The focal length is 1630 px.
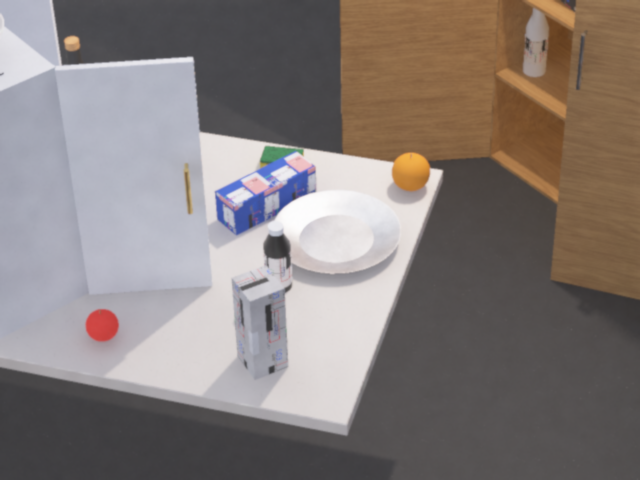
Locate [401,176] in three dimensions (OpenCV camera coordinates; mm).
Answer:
(169, -132, 3391)

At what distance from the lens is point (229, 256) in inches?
129.45

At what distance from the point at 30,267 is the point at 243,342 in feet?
1.422

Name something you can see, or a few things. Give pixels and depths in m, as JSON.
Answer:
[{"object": "plate", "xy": [339, 231], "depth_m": 3.334}, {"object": "box", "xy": [260, 322], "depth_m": 2.935}]

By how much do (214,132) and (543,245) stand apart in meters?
1.042

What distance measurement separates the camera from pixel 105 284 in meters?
3.191

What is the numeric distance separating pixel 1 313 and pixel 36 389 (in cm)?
89.5

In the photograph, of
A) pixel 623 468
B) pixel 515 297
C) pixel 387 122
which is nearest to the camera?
pixel 623 468

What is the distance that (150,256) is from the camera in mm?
3155

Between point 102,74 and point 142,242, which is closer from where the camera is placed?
point 102,74

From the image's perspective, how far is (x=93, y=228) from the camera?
3099mm

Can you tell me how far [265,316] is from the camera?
9.621 ft

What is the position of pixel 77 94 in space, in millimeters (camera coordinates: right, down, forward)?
(-431, -258, 2899)

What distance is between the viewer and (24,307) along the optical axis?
122.79 inches

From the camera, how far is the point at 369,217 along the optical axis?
3.359 metres

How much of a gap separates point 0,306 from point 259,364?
1.666 ft

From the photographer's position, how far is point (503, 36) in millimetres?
4365
